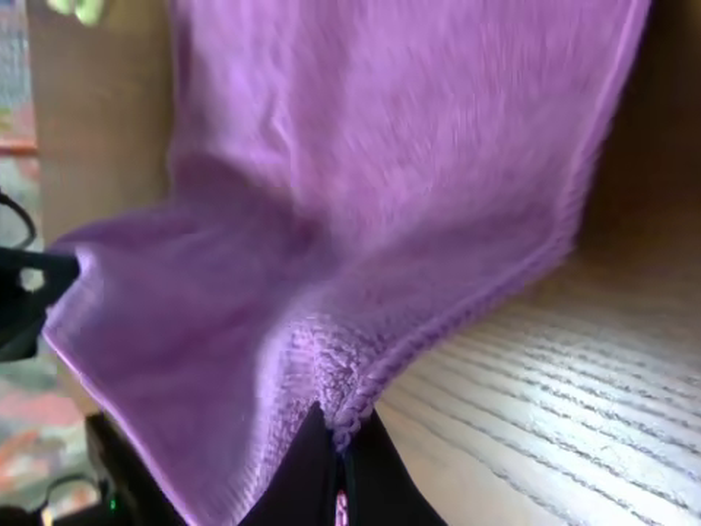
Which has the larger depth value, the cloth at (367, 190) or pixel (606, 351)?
The cloth at (367, 190).
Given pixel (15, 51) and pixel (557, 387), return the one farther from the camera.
Pixel (15, 51).
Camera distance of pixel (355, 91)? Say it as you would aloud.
Nineteen centimetres.
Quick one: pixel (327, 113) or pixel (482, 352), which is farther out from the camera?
Pixel (327, 113).
